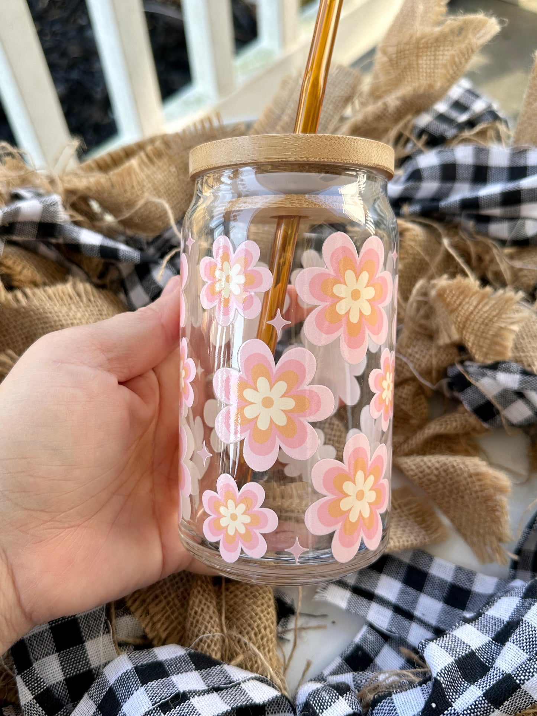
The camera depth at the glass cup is 30.5cm.
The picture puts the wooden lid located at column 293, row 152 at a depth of 29.9cm.
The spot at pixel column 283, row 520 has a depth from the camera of 31.4cm.
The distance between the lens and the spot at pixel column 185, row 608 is 36.5cm.
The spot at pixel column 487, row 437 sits 40.9cm from the camera.
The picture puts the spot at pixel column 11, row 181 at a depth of 41.4cm.
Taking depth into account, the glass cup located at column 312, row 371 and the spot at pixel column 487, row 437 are 13.6cm apart.
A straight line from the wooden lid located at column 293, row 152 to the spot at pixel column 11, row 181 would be 16.9cm long.
